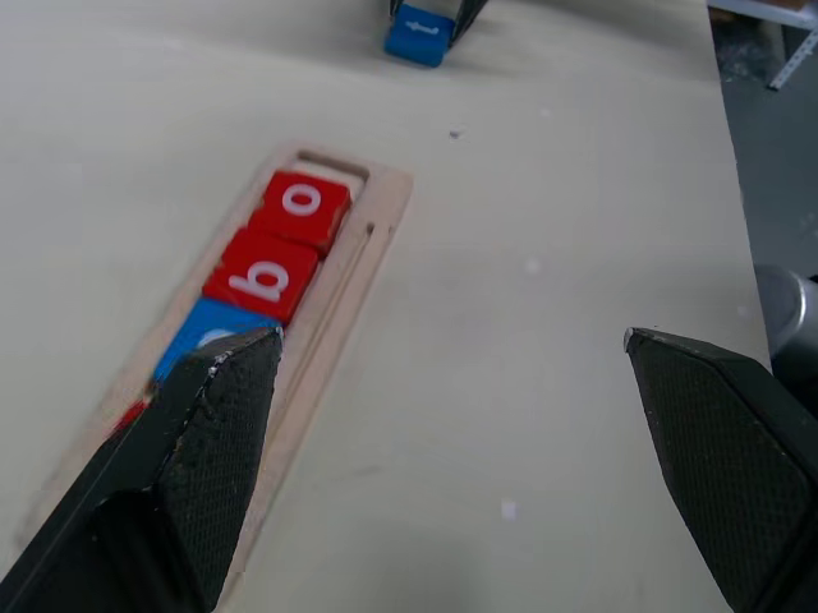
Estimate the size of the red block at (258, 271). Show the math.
Real span ≈ 3.1 cm
Edge pixels: (221, 259), (304, 288)
Apparent span = sqrt((304 - 221)^2 + (288 - 259)^2) = 88 px
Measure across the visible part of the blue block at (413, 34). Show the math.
Real span ≈ 2.9 cm
Edge pixels: (392, 27), (447, 45)
Apparent span = sqrt((447 - 392)^2 + (45 - 27)^2) = 58 px
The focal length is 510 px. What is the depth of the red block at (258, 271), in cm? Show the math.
Depth = focal length * real span / apparent span = 510 * 3.1 / 88 = 18.0 cm
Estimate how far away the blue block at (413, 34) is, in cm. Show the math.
Depth = focal length * real span / apparent span = 510 * 2.9 / 58 = 25.5 cm
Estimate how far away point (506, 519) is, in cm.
15.0
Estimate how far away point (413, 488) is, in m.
0.152
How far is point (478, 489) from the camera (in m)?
0.154
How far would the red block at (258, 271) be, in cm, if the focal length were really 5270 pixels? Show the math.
Depth = focal length * real span / apparent span = 5270 * 3.1 / 88 = 185.6 cm
